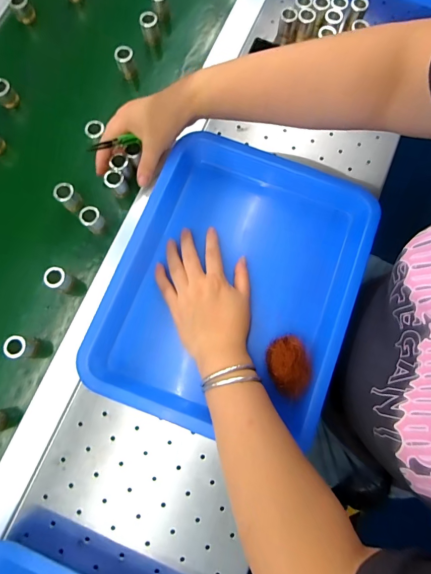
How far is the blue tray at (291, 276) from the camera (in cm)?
38.6
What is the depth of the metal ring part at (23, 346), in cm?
36.6
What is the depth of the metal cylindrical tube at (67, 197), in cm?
39.9
